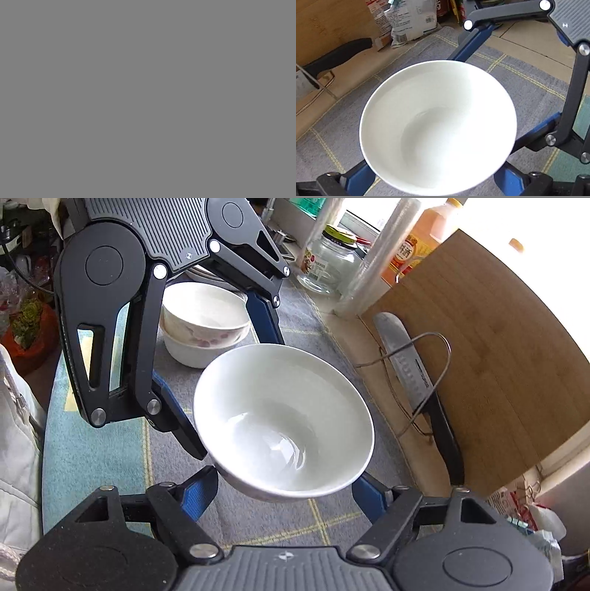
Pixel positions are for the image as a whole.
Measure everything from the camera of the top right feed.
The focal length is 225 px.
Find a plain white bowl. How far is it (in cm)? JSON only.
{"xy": [438, 126], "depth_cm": 18.5}
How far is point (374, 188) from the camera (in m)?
0.264
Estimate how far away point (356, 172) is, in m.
0.115
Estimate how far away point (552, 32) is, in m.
0.417
